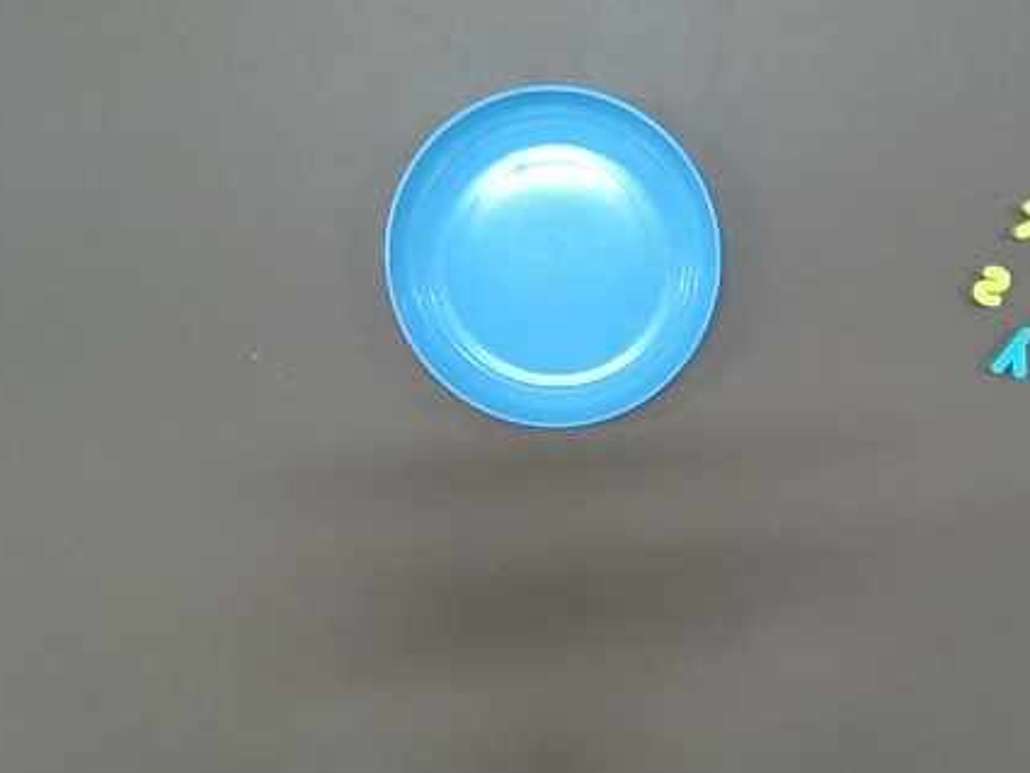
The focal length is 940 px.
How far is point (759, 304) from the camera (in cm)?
58.8
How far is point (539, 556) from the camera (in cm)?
62.7
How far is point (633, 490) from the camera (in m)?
0.616
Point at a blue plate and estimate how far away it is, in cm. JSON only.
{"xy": [553, 228], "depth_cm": 56.6}
